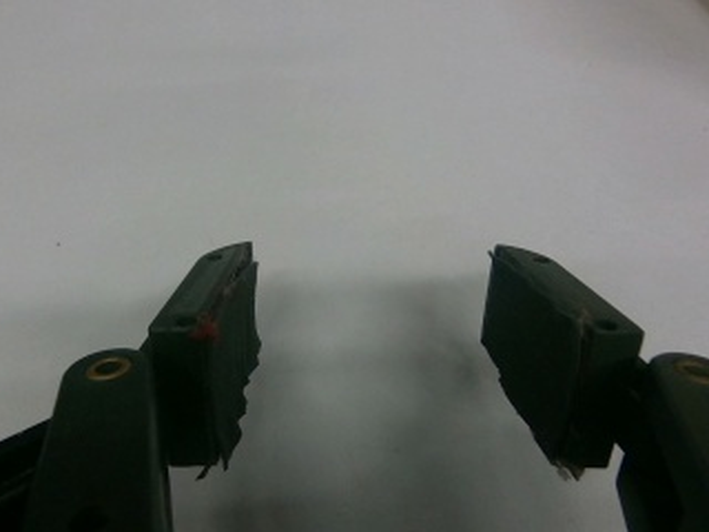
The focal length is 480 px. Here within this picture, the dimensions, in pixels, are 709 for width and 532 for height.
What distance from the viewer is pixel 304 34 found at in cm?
17.6

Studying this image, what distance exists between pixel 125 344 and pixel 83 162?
0.063 meters

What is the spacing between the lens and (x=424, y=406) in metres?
0.096

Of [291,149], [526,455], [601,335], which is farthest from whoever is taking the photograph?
[291,149]

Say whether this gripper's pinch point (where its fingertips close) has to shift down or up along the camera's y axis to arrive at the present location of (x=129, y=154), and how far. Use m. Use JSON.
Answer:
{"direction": "up", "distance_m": 0.039}

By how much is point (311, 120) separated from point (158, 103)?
0.166ft

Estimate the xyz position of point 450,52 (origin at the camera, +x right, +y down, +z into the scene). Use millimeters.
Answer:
(34, -76, 172)

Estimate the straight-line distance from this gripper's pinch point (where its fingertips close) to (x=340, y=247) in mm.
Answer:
14

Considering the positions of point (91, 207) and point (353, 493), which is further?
point (91, 207)

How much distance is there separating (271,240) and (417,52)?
0.322 ft

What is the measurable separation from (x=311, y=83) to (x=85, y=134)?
0.240ft

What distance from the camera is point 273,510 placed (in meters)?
0.084

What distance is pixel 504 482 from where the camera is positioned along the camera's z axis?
3.50 inches

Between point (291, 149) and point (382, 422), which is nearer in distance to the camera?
point (382, 422)

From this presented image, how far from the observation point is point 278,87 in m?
0.159

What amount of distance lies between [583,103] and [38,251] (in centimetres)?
16.5

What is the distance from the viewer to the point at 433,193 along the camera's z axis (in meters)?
0.130

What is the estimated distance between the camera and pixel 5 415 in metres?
0.091

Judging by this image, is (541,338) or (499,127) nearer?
(541,338)

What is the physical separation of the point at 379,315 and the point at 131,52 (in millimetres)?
136

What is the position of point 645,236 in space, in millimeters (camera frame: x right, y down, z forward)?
(73, -8, 124)

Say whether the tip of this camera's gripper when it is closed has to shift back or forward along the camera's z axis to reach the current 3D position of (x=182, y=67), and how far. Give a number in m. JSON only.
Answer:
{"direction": "forward", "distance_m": 0.050}

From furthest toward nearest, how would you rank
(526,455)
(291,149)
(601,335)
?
(291,149)
(526,455)
(601,335)

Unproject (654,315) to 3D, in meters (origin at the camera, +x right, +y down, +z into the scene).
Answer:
(0.067, 0.011, 0.110)

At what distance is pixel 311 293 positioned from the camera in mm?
109

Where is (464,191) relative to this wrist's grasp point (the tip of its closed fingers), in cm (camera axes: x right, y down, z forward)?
(2.6, -2.7, 1.9)

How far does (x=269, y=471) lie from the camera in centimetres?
8.8
